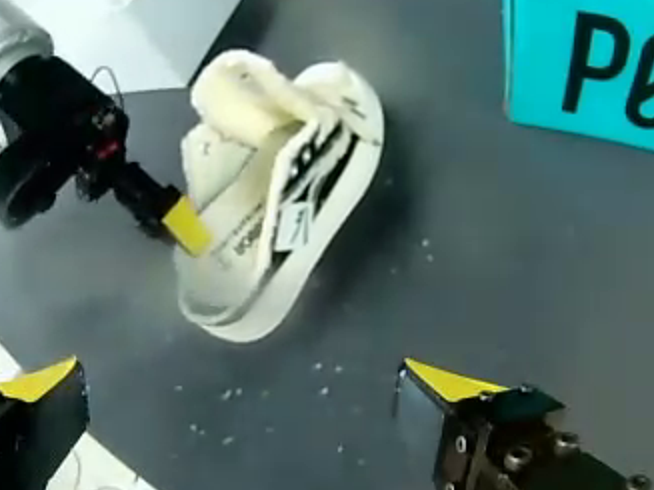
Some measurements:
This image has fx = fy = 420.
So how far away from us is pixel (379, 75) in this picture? 41.5 cm
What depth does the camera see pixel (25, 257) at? 43.7 cm
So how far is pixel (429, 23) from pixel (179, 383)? 45.6 cm
